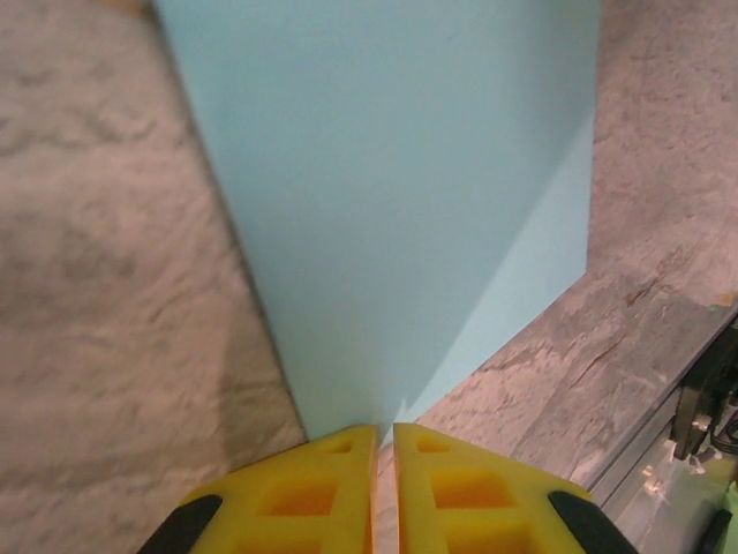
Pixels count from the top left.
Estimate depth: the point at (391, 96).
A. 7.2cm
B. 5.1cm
A. 7.2cm
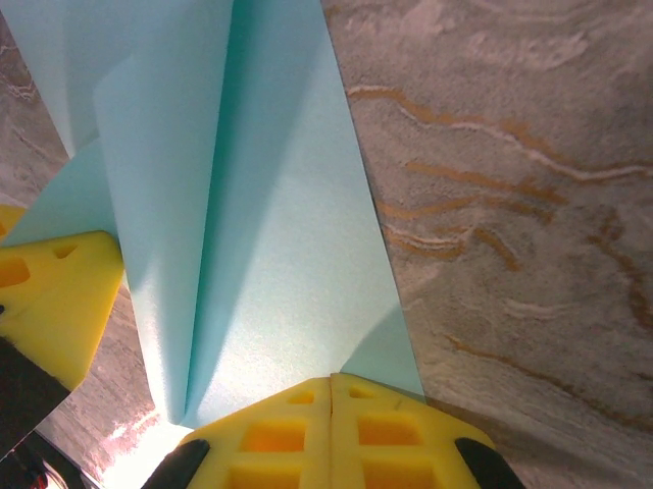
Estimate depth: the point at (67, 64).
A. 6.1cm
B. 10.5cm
B. 10.5cm
